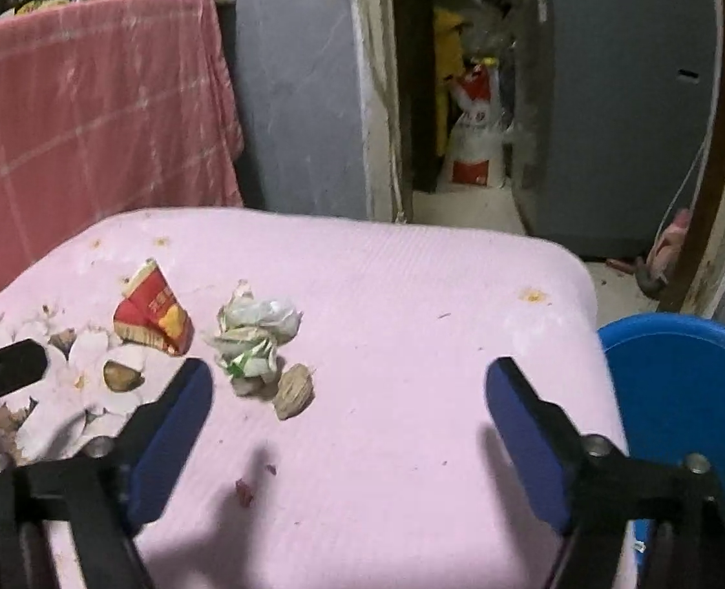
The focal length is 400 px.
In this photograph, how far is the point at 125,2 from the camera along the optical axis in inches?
12.06

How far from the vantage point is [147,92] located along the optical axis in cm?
39.3

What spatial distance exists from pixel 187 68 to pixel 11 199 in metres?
0.309

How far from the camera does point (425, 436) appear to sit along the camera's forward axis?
0.149 meters

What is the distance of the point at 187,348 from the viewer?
20.4 cm

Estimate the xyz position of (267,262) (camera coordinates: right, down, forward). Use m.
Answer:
(-0.065, -0.021, 0.265)

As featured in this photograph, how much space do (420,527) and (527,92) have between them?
1.252m

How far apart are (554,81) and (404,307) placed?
85.4 centimetres

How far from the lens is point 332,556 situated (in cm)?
11.2

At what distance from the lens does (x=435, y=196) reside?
1472mm

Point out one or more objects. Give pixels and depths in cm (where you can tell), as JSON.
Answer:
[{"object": "wrapper", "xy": [255, 332], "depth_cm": 17.8}, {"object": "pink cloth", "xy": [28, 122], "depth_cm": 25.1}, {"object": "blue plastic basin", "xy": [713, 419]}, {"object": "grey appliance", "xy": [610, 103], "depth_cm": 74.5}, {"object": "white sack", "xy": [472, 134], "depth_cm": 139.2}]

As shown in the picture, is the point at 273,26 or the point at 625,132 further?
the point at 625,132

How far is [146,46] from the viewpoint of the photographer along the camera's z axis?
1.198 feet

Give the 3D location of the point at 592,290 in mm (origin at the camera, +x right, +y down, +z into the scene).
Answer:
(154, 1, 234)

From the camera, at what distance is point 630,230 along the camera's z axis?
3.075 ft

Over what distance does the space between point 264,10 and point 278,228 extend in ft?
1.536

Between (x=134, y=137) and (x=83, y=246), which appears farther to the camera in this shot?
(x=134, y=137)

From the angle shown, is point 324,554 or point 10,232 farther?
point 10,232
